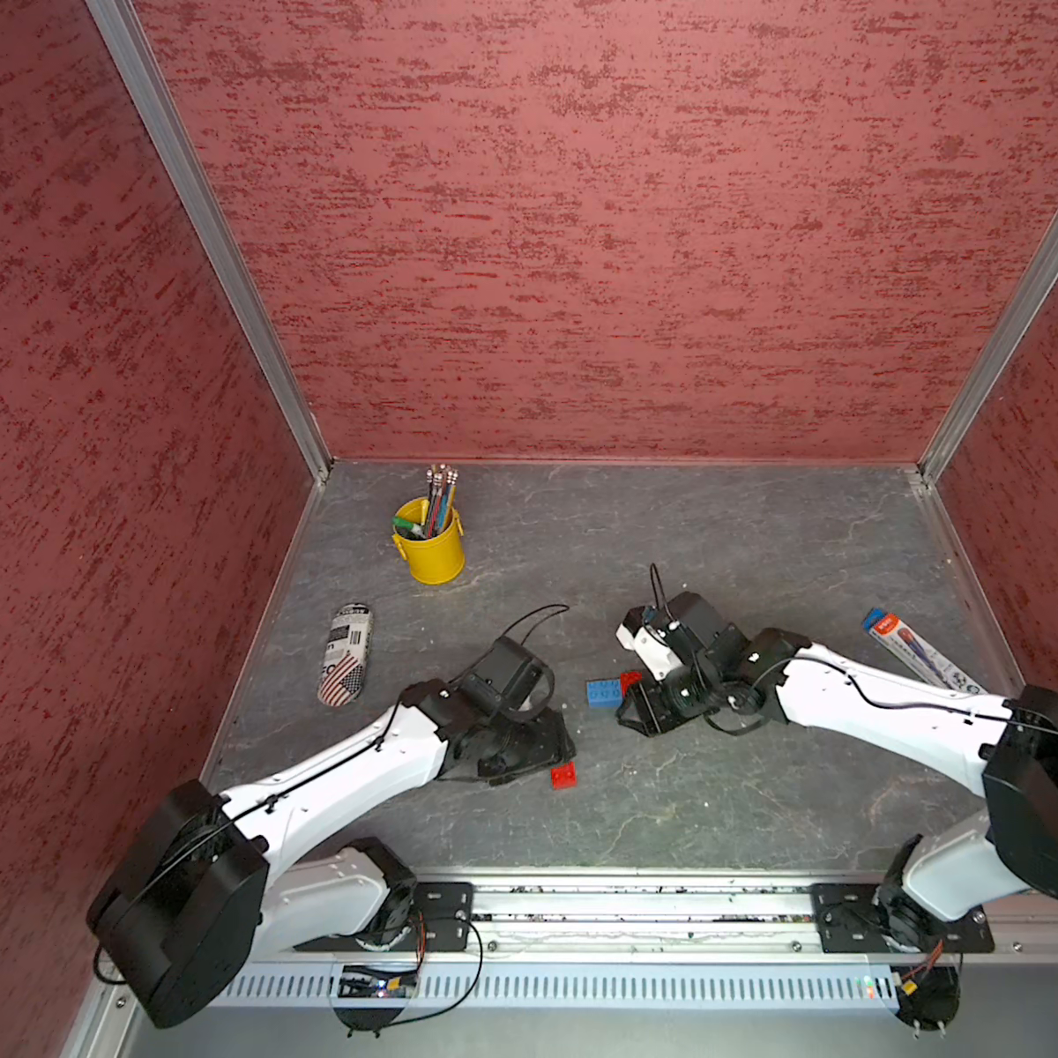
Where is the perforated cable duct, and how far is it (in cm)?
(470, 989), 70.0 cm
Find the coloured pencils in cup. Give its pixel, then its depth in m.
(443, 480), 0.970 m
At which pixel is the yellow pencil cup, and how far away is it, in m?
(439, 558), 1.036 m
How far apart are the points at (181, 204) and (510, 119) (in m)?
0.460
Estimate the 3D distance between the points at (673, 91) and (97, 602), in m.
0.894
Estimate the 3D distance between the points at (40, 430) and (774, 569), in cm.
98.5
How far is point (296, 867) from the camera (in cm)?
56.5
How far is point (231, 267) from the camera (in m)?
0.933
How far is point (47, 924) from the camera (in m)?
0.656
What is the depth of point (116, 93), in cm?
74.3
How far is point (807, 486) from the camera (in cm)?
121.1
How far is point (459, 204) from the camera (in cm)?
87.7
